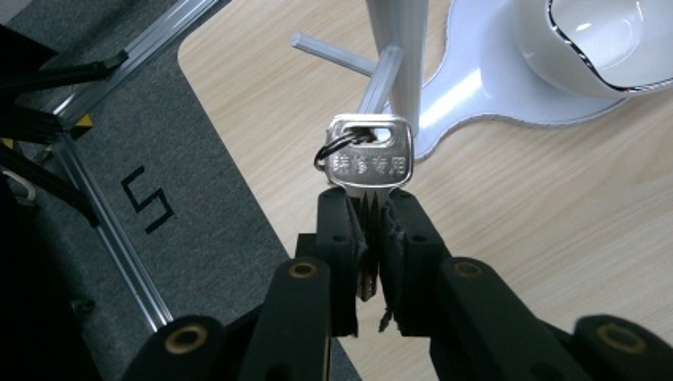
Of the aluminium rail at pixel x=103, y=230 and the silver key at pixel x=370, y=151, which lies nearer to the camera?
silver key
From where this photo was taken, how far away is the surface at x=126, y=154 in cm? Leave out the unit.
109.2
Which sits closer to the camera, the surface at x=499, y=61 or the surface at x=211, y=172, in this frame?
surface at x=499, y=61
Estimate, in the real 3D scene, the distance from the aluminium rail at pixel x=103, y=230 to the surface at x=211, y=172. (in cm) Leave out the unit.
40.8
